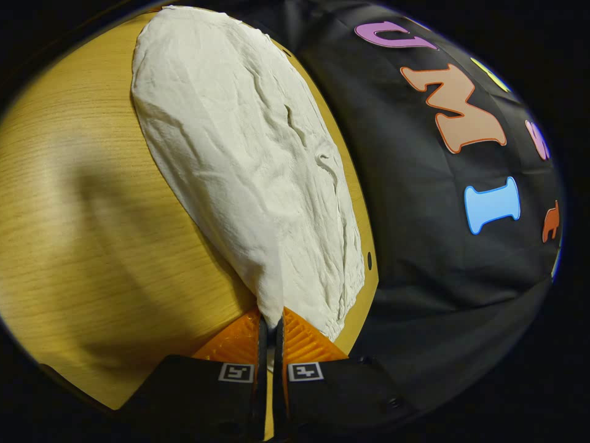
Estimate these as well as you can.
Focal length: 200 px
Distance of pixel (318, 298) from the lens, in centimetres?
18.7 centimetres
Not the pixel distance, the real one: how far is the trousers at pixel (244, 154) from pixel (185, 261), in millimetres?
100 millimetres
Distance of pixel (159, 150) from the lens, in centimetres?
8.3 centimetres
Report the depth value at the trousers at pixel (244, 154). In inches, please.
5.6 inches
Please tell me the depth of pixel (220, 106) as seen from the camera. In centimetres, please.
12.9 centimetres
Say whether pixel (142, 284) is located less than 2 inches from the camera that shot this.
nope
